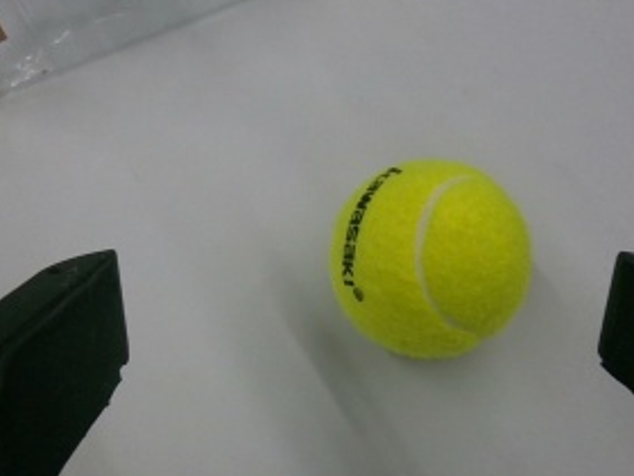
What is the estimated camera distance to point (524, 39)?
250 millimetres

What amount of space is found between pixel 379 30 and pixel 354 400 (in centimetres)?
18.1

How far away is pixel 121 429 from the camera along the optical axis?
0.177m

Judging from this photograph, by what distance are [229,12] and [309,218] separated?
12.7 cm

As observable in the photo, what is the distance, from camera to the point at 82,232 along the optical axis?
208 millimetres

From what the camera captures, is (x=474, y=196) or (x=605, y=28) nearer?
(x=474, y=196)

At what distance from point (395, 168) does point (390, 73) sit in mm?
101

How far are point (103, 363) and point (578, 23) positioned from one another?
0.278 metres

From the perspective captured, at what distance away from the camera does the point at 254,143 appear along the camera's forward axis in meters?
0.225

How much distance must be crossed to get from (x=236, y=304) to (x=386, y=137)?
0.101 m

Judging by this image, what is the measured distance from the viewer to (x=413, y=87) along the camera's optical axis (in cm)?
23.7

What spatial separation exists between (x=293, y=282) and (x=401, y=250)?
70mm

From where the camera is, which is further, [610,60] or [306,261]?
[610,60]

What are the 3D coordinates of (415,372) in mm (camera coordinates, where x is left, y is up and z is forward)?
(-37, -51, 185)

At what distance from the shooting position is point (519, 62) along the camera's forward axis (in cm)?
24.4

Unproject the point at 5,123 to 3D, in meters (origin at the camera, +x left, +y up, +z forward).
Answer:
(0.146, 0.054, 0.230)

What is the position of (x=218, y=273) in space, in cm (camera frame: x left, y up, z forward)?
(4.0, -1.4, 20.1)

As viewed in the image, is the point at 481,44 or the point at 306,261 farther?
the point at 481,44

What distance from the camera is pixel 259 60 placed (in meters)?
0.244

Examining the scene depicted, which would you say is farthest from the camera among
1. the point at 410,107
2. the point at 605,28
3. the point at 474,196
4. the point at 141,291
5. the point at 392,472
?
the point at 605,28

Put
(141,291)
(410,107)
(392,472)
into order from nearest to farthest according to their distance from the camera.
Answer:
(392,472) → (141,291) → (410,107)

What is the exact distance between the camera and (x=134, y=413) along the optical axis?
0.180 m

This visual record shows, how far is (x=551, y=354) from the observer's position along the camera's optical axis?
0.614 ft
